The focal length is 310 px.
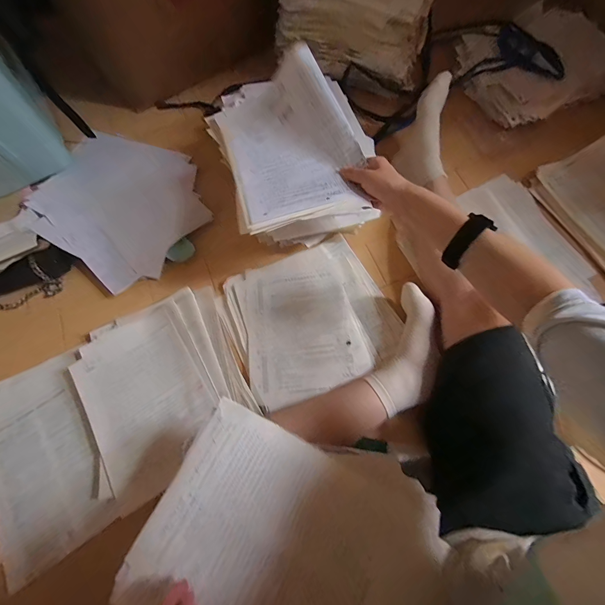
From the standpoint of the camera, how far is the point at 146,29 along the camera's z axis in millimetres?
679

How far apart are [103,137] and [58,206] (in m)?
0.222

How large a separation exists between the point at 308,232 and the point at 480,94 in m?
0.599

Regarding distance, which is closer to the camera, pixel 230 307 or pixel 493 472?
pixel 493 472

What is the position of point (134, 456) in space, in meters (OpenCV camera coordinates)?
(-0.270, 0.247, 0.495)

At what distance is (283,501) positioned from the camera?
36.9 centimetres

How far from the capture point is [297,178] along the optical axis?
0.469 m

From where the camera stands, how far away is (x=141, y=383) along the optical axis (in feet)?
1.760

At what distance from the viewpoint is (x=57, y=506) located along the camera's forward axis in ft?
1.613

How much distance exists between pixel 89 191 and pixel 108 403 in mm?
465

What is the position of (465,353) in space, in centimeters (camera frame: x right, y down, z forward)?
(24.7, 7.8, 46.8)

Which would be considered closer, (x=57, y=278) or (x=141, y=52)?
(x=57, y=278)

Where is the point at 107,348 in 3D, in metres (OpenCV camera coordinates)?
(-0.355, 0.083, 0.559)

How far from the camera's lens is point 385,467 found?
15.58 inches

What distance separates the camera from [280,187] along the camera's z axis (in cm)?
46.1

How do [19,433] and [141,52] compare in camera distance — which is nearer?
[19,433]

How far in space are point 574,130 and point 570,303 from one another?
2.312ft

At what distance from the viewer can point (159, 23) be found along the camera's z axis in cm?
66.6

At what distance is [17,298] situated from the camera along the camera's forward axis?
0.616 meters

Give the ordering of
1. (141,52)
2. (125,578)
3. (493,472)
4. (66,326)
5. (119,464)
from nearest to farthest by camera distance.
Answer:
1. (125,578)
2. (493,472)
3. (119,464)
4. (66,326)
5. (141,52)

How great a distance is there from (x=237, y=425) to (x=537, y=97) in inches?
37.59

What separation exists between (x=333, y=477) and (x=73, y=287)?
0.615 m

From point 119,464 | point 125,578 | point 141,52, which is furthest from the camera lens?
point 141,52
